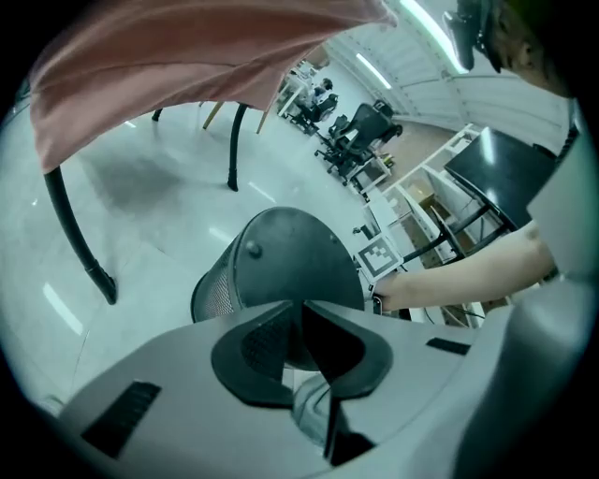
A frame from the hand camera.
Distance of pixel x=219, y=173 from the lens?
Answer:
49.3 cm
Where along the depth axis is pixel x=330, y=195, counting from the camera?
Answer:
128.0 cm
the depth at pixel x=316, y=177?
Answer:
131.0 cm
Let me know whether pixel x=247, y=180 is farther from the camera than 30 cm.
Answer:
yes
Tell me how far into the scene pixel x=239, y=123 sits, measured from the camera.
Answer:
35.0 cm
